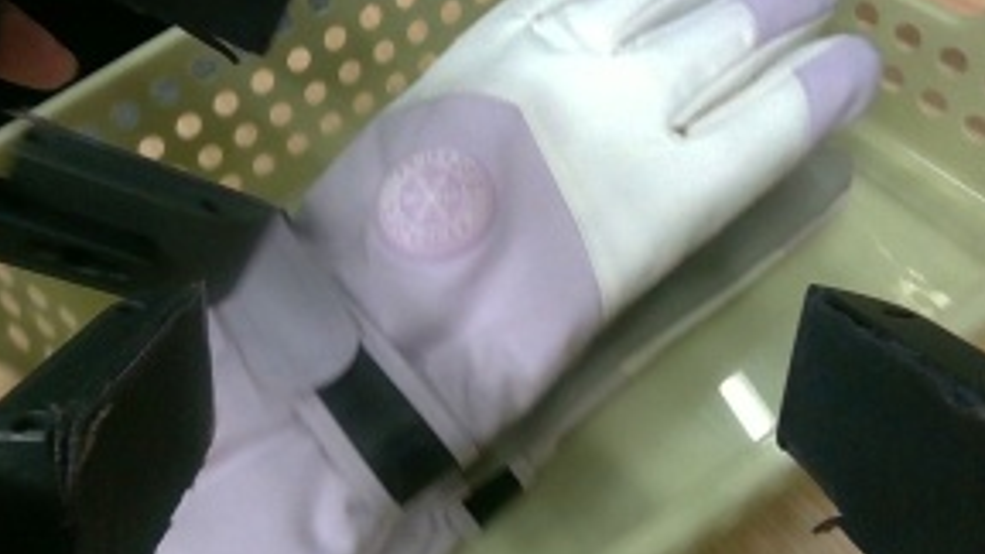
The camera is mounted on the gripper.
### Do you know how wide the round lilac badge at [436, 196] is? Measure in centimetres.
Around 2.8 centimetres

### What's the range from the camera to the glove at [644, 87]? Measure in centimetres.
Around 18.5 centimetres

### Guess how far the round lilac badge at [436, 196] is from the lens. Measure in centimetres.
Around 18.2 centimetres

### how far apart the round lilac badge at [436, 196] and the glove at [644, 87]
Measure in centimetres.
Around 5.9 centimetres

